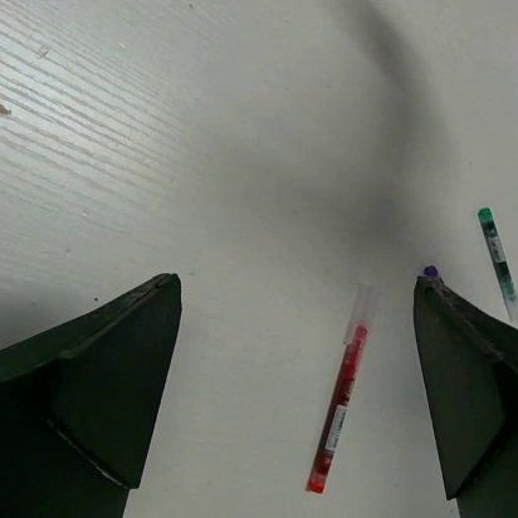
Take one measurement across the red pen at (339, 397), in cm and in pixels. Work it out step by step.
Real span ≈ 14.2 cm
Opposite edges: (313, 492), (370, 286)
Span in pixels = √((370 − 313)² + (492 − 286)²) = 214 px
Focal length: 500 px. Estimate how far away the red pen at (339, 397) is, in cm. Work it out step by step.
Depth = focal length × real span ÷ span in pixels = 500 × 14.2 ÷ 214 = 33.2 cm
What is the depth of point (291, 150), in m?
0.29
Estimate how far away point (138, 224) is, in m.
0.23
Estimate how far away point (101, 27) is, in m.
0.21
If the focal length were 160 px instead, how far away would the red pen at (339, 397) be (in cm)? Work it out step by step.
Depth = focal length × real span ÷ span in pixels = 160 × 14.2 ÷ 214 = 10.6 cm
